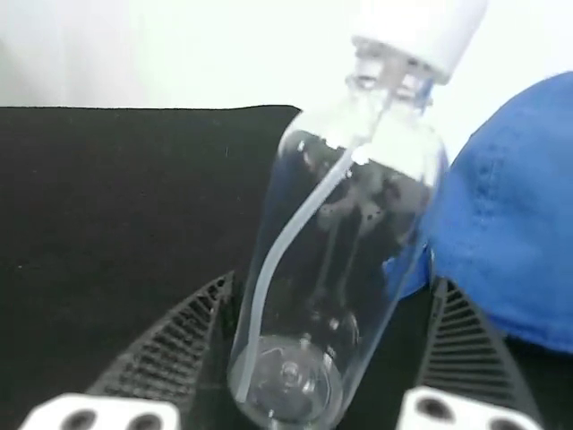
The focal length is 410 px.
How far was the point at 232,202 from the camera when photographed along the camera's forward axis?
0.248 metres

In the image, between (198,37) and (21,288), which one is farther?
(198,37)

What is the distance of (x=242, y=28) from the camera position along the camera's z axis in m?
0.564

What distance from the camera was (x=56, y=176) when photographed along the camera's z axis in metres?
0.239

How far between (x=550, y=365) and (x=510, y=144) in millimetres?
93

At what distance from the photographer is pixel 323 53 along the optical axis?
0.498 metres

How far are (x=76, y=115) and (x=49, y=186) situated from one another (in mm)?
110

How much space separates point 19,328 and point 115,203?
0.093 meters

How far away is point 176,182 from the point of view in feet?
0.844

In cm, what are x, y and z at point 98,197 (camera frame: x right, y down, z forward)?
(-10.2, -0.8, 22.8)

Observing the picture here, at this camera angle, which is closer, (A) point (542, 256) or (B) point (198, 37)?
(A) point (542, 256)

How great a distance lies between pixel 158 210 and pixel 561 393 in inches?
7.97

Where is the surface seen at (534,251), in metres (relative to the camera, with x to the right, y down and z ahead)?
(0.099, 0.016, 0.160)

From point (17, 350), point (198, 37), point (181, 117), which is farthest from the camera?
point (198, 37)

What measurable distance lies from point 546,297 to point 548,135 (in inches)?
2.57

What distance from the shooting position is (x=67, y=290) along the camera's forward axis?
164 millimetres

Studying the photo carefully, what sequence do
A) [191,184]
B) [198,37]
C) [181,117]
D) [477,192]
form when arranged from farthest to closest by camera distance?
[198,37], [181,117], [191,184], [477,192]

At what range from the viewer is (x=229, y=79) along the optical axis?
0.619 meters

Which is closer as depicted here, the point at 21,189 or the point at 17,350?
the point at 17,350

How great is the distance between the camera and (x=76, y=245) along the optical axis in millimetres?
190

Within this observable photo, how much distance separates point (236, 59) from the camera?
59.4 centimetres

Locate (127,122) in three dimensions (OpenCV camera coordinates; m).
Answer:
(-0.121, -0.070, 0.322)

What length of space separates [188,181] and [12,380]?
0.155 metres
